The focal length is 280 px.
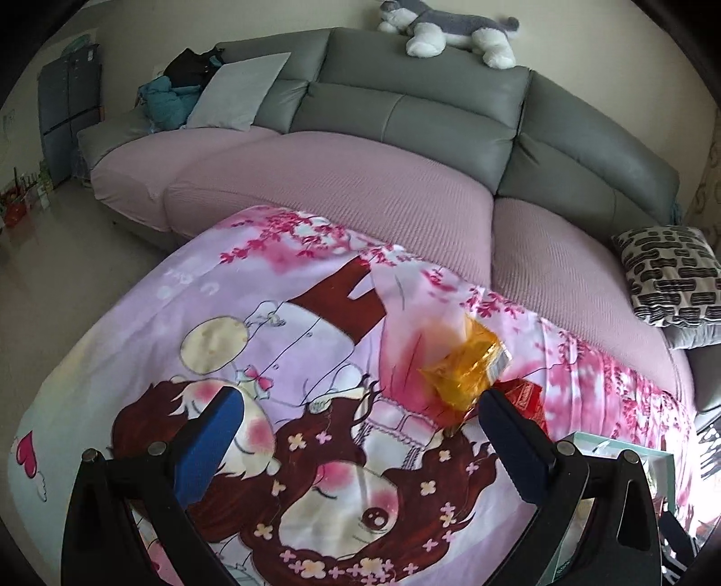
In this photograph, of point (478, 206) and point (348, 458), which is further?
point (478, 206)

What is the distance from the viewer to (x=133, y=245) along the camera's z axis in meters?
0.960

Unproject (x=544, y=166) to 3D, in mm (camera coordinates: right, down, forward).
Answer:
(589, -459, 649)

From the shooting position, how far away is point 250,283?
0.280 metres

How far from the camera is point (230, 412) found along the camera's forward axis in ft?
0.315

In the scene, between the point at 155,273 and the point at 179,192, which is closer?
the point at 155,273

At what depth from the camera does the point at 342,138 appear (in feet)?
2.454

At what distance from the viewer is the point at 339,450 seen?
19.4cm

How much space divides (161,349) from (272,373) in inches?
4.56

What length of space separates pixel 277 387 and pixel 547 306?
1.341 ft

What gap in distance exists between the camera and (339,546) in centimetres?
14.3

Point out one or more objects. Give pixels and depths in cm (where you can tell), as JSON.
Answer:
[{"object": "plush husky", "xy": [445, 27]}, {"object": "red packet", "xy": [525, 397], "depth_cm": 19.3}, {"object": "grey sofa", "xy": [405, 112], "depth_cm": 72.3}, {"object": "orange packet", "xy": [464, 369], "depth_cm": 21.2}]

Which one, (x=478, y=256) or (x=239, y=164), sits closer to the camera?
(x=478, y=256)

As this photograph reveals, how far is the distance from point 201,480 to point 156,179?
837 mm

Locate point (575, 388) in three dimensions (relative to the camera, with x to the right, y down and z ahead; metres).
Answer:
(0.267, 0.096, 0.255)

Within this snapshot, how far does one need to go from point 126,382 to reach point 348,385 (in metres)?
0.208

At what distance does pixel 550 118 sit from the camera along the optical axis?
1.976ft

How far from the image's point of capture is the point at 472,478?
18.7 centimetres
